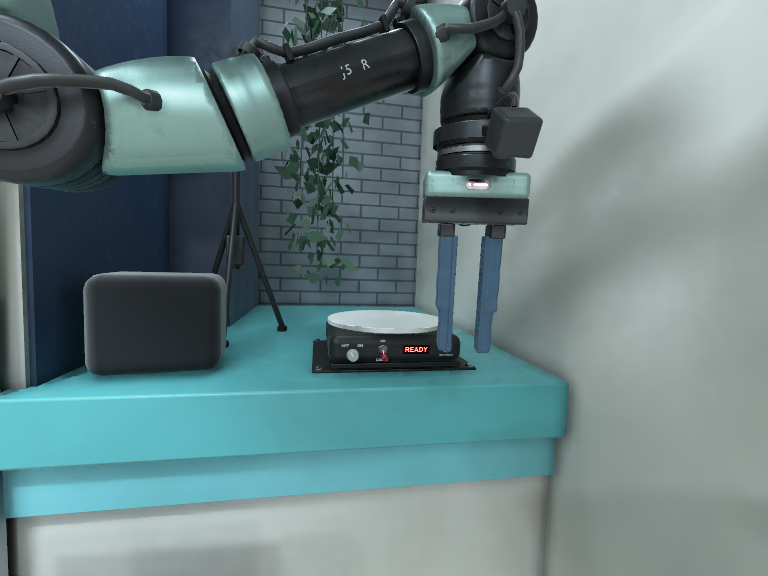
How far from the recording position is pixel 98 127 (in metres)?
0.194

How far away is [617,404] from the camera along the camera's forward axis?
2.127 feet

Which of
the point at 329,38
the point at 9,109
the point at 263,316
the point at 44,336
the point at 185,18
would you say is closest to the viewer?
the point at 9,109

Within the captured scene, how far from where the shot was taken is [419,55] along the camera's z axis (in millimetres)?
251

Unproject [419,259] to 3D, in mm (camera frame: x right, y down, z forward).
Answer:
(187, -150, 1926)

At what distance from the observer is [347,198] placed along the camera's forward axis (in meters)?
1.886

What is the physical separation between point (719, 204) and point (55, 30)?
0.702 metres

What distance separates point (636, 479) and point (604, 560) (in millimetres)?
192

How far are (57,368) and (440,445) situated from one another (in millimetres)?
761

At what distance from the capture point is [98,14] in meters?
0.801

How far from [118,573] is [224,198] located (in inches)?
39.12

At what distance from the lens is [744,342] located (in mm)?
458

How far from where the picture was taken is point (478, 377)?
783 mm

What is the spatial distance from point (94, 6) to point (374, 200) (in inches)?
50.04

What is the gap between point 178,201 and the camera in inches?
47.25

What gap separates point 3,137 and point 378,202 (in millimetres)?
1784

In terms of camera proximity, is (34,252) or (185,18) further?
(185,18)

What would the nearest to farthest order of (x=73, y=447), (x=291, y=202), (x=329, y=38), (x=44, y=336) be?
(x=329, y=38), (x=73, y=447), (x=44, y=336), (x=291, y=202)

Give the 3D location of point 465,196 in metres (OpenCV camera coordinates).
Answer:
(0.064, -0.072, 0.286)

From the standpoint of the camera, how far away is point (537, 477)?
83.0 centimetres

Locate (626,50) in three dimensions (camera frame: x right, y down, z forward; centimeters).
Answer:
(42.7, -41.8, 64.4)

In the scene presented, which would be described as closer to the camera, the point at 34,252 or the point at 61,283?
the point at 34,252

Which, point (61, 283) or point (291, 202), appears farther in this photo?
point (291, 202)
